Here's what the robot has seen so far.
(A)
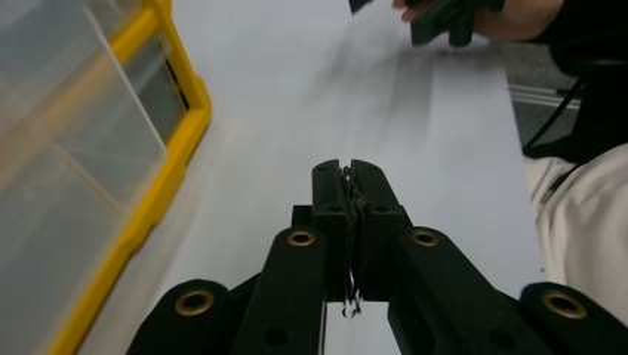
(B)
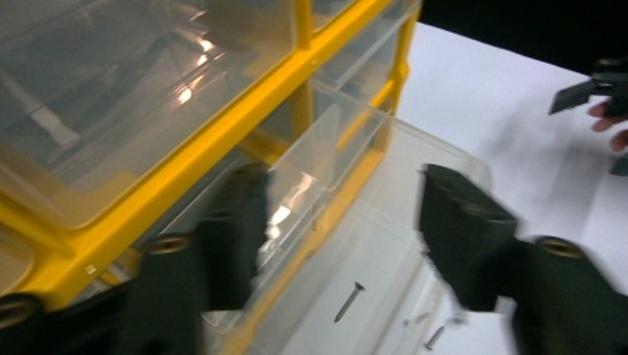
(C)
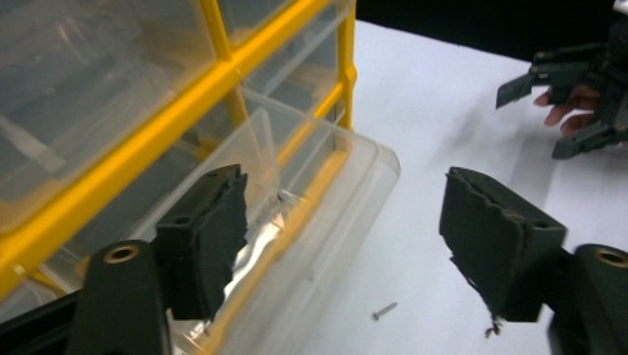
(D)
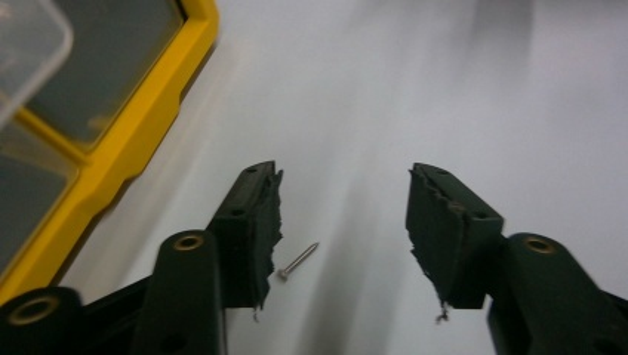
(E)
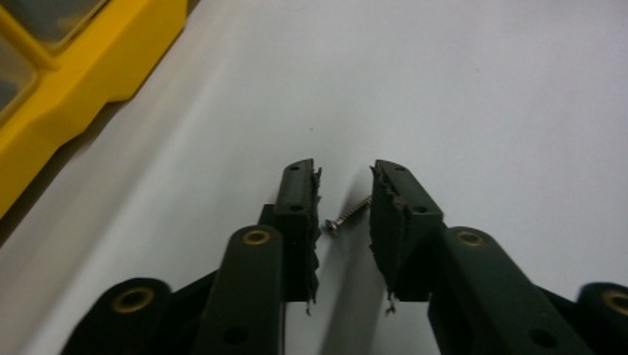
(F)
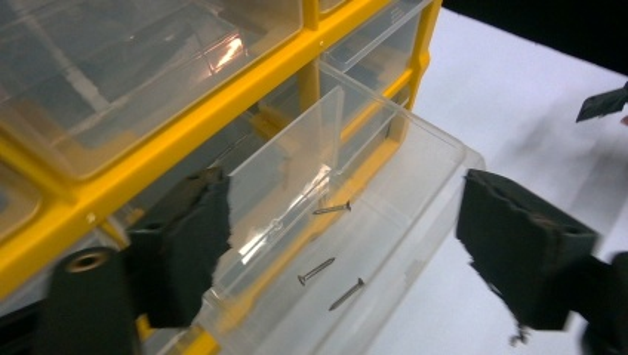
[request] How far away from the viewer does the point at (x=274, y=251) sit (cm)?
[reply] 26.6
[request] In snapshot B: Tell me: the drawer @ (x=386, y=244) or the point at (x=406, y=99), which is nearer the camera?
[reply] drawer @ (x=386, y=244)
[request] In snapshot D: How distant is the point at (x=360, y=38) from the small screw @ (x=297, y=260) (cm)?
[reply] 16.8
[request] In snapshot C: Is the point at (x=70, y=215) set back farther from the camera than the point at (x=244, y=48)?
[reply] No.
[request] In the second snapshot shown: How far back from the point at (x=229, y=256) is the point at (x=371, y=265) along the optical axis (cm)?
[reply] 23.7
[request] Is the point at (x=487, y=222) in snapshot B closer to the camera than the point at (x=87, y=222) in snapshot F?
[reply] Yes.
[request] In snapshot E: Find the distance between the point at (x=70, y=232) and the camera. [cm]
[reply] 11.3
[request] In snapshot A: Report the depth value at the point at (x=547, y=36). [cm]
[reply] 33.8
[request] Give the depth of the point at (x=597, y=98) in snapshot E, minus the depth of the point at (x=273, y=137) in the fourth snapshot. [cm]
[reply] -7.0
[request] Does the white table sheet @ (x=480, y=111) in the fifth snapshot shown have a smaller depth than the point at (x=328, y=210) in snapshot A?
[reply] No.
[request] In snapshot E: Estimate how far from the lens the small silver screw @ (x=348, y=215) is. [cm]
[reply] 11.1
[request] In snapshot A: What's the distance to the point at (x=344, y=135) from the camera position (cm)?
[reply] 31.3
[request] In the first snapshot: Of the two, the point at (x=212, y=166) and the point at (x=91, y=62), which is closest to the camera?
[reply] point at (x=91, y=62)
